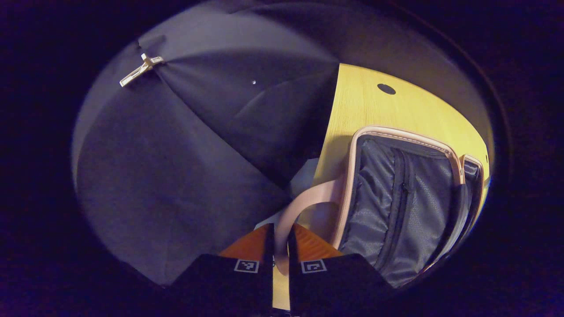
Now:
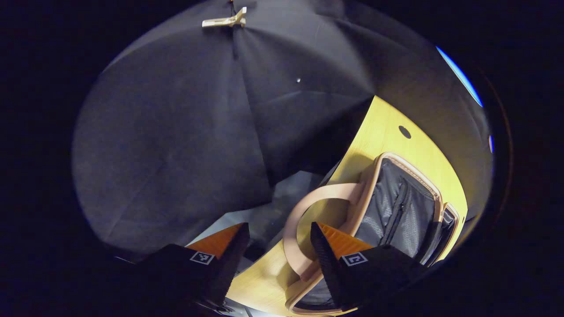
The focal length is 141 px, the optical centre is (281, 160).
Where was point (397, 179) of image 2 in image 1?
moved
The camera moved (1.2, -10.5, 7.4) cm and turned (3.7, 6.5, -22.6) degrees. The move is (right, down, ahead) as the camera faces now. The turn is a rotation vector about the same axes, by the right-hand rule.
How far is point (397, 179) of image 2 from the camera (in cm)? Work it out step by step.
Match in image 1: it moved, so can't triangulate
Estimated depth ≈ 17.5 cm
